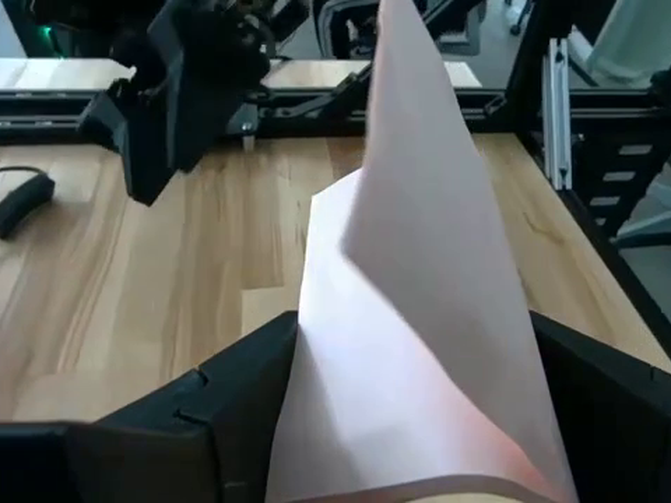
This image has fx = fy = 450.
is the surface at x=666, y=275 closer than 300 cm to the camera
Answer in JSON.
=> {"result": true}
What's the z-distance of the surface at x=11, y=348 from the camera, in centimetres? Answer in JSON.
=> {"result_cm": 32.0}
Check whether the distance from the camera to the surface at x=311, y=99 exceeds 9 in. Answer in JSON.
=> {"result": true}
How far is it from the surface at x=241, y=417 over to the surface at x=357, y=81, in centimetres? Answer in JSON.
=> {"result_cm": 44.7}
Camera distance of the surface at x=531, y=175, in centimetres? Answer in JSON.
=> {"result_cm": 47.2}
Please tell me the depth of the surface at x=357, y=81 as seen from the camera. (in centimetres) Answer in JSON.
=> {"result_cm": 46.9}
